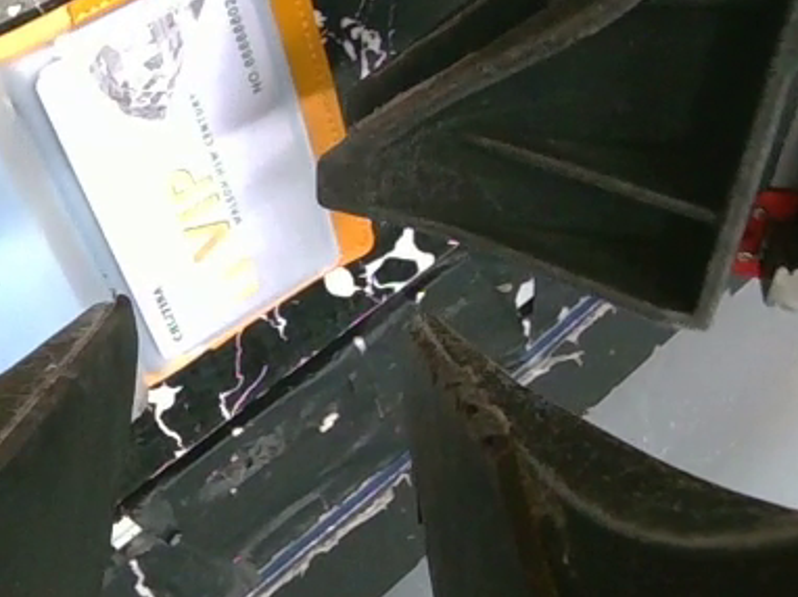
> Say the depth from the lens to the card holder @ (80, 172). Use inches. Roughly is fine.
The camera is 8 inches from the card holder @ (80, 172).
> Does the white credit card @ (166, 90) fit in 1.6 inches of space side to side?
no
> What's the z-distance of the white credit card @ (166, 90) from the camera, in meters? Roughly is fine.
Close to 0.21 meters.
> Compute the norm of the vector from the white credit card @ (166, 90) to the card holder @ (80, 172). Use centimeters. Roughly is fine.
The distance is about 3 centimeters.
